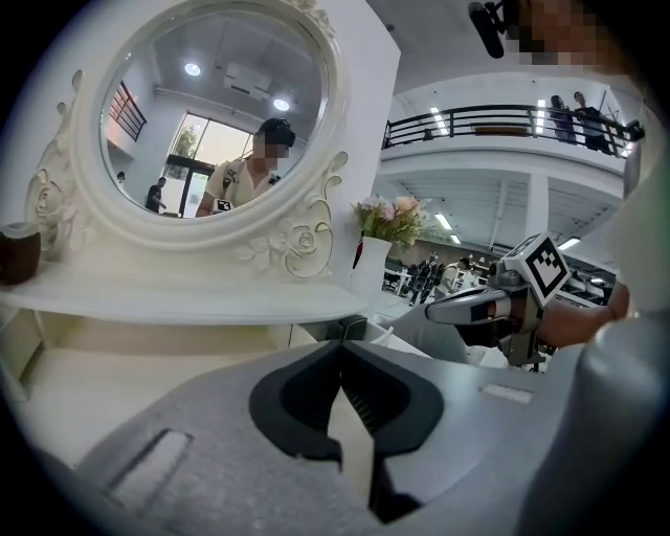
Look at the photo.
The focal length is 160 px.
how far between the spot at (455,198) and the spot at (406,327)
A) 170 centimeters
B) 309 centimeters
B
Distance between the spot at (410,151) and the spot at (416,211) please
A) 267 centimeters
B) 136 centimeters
A
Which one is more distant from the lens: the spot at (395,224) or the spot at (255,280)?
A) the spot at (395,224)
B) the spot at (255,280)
A
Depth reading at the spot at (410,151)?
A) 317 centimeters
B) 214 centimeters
B
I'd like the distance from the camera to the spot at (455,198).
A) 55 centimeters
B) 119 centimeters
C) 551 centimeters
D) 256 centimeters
D
